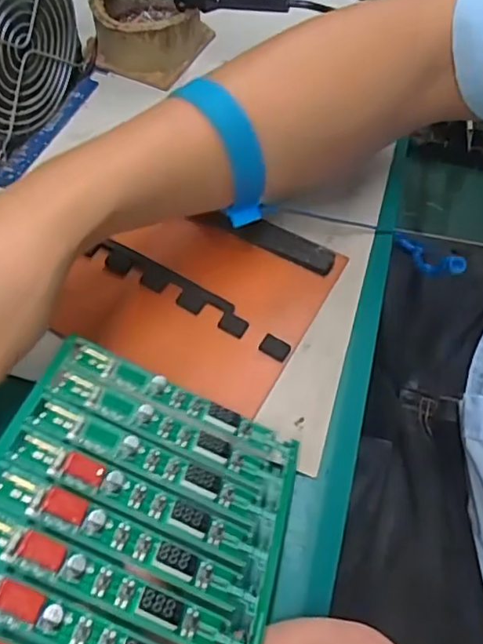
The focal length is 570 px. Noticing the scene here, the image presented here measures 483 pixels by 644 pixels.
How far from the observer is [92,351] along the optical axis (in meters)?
0.27

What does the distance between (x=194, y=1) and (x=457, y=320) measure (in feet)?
1.26

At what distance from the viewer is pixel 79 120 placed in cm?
40.5

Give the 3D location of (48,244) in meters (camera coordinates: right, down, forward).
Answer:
(-0.080, -0.032, 0.227)

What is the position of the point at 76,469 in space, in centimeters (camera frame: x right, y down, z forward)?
(-6.7, 5.9, 23.0)

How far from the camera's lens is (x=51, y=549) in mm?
209

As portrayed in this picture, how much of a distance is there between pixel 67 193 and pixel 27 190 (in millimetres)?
20

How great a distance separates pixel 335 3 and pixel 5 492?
366mm

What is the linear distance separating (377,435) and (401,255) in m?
0.21

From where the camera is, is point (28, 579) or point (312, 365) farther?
point (312, 365)

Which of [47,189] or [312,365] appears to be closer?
[47,189]

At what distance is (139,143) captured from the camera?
0.816ft

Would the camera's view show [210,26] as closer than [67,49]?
No

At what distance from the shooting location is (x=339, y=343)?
12.76 inches

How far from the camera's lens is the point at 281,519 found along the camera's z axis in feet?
0.84

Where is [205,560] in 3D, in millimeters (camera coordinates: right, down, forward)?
(-15, 92, 230)

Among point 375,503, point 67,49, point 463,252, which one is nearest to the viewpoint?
point 67,49

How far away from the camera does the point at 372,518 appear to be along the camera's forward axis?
49.2cm

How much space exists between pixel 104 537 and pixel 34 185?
14.5 cm

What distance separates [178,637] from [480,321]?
434mm

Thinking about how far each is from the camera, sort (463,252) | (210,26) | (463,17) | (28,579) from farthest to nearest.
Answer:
(463,252), (210,26), (463,17), (28,579)

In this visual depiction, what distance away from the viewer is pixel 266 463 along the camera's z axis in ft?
0.87

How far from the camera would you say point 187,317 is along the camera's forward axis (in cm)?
33.0
